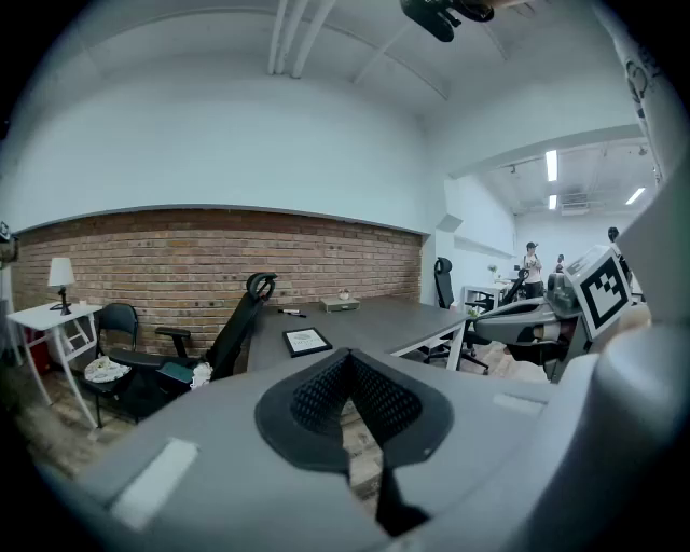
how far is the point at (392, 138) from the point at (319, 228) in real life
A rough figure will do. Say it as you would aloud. one hundred twenty-eight centimetres
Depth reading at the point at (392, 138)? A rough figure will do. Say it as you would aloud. one hundred thirty-nine centimetres
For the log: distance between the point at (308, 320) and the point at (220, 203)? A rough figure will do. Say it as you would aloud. eighty-eight centimetres
